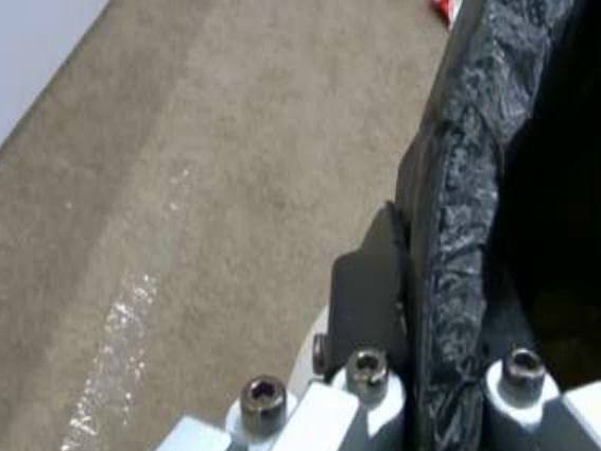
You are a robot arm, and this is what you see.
Q: distance between the point at <184, 33> and the point at <137, 299>?
a) 17.2 inches b) 34.2 inches

a

How much distance separates the camera from the point at <184, 33>?
a) 64.4 inches b) 36.2 inches

b

depth of the point at <263, 318>
a) 53.0 inches b) 24.9 inches c) 11.7 inches d) 112.7 inches

b

Work out how far the point at <15, 89> is from the camera's viewpoint.
a) 26.4 inches b) 105.5 inches c) 210.9 inches d) 52.7 inches

a

The point at <125, 208> is how far from the camera?
a) 26.8 inches b) 15.5 inches

a

